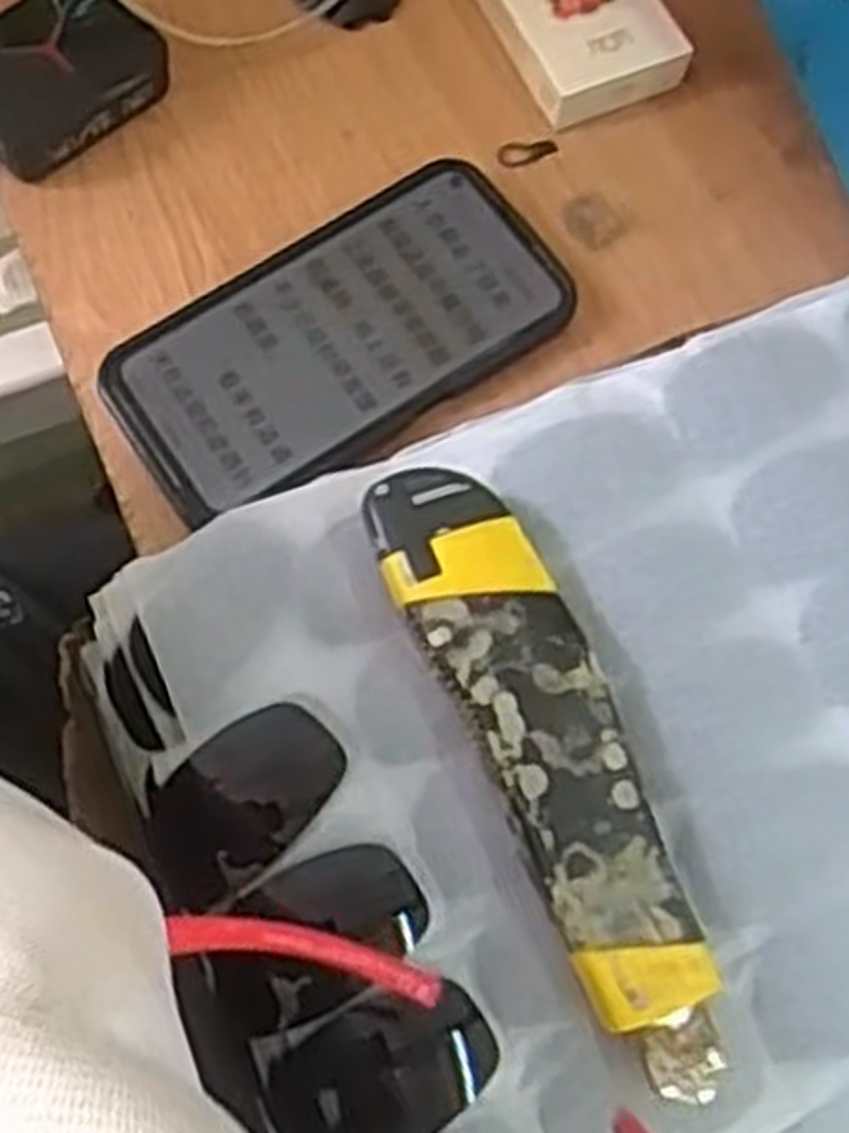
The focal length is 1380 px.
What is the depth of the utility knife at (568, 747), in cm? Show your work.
Opposite edges: (408, 470), (715, 1101)
Real size parallel to the image plane: about 17.6 cm
Size in the image = sqrt((715 - 408)^2 + (1101 - 470)^2) = 702 px
Depth = focal length * real size / size in the image = 1380 * 17.6 / 702 = 34.6 cm
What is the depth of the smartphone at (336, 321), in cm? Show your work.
Opposite edges: (138, 458), (529, 225)
Real size parallel to the image plane: about 16.4 cm
Size in the image = sqrt((529 - 138)^2 + (458 - 225)^2) = 455 px
Depth = focal length * real size / size in the image = 1380 * 16.4 / 455 = 49.7 cm
